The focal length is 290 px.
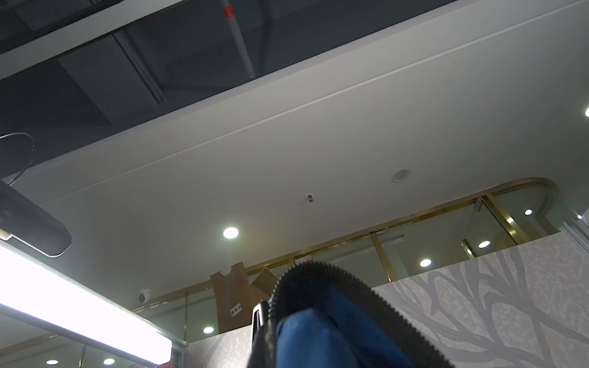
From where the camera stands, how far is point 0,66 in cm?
112.6

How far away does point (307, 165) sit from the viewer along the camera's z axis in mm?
2016

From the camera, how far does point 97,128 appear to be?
1.671 m

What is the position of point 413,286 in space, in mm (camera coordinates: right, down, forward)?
(295, 239, 768)

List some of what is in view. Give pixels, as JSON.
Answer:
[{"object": "black toothed zipper tape", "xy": [342, 283]}]

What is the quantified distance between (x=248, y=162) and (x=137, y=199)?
30.42 inches

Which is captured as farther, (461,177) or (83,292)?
(461,177)

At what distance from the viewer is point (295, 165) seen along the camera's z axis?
1.991 metres

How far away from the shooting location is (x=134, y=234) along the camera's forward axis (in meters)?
2.127

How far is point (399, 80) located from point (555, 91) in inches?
46.53

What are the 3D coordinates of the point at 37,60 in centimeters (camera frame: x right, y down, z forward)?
(-108.6, -49.0, 114.6)

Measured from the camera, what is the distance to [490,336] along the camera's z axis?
680 mm

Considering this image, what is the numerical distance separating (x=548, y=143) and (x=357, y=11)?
1828 mm

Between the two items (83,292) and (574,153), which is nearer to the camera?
(83,292)

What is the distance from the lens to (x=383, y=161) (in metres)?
2.153

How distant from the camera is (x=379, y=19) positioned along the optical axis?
171.5 cm

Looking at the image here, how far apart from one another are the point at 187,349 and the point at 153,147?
45.95 inches

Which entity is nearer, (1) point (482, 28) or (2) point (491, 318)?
(2) point (491, 318)
